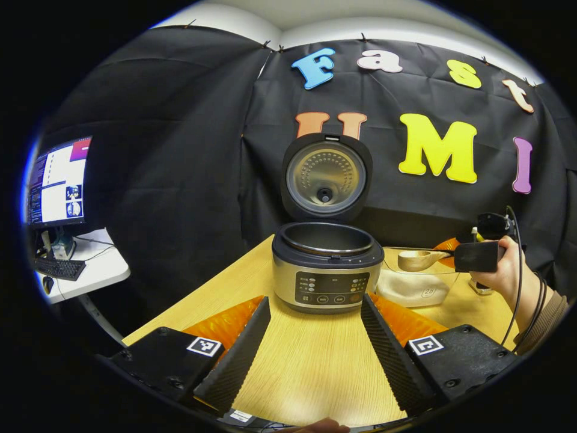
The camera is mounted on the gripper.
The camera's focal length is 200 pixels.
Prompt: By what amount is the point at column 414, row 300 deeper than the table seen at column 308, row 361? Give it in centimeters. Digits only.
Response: 8.6

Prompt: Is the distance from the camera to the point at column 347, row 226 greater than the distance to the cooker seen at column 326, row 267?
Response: yes

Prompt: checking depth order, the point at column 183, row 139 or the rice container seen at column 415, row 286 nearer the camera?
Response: rice container seen at column 415, row 286

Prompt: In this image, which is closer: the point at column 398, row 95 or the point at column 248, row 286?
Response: point at column 248, row 286

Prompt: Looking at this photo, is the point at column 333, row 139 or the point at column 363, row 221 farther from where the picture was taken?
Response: point at column 363, row 221

